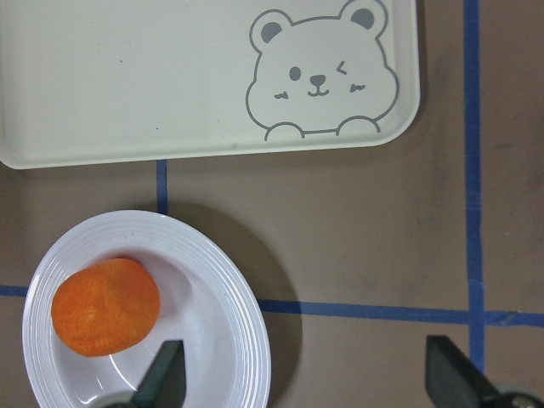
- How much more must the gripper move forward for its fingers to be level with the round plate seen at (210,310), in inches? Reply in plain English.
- Along the tool axis, the round plate seen at (210,310) sits beyond the tool tip by 5.9 in.
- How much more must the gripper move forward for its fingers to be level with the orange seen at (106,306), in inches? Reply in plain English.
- Along the tool axis, the orange seen at (106,306) sits beyond the tool tip by 4.4 in.
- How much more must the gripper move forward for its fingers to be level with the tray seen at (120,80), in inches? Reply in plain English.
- Along the tool axis, the tray seen at (120,80) sits beyond the tool tip by 7.4 in.
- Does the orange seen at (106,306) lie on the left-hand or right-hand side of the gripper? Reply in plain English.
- To grasp the orange seen at (106,306), the jaws have to slide left.
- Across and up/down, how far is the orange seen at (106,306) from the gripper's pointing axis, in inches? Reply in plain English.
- To center the orange seen at (106,306) on the tool axis, the gripper moves 5.1 in to the left and 0.9 in down.
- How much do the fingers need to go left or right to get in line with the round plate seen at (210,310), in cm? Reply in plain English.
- Relative to the jaws, the side-to-side position of the round plate seen at (210,310) is 6.3 cm to the left.
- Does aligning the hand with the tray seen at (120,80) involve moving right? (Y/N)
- N
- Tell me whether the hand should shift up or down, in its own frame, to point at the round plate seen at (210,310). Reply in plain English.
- In gripper coordinates, pointing straight at the round plate seen at (210,310) requires the gripper to move down.
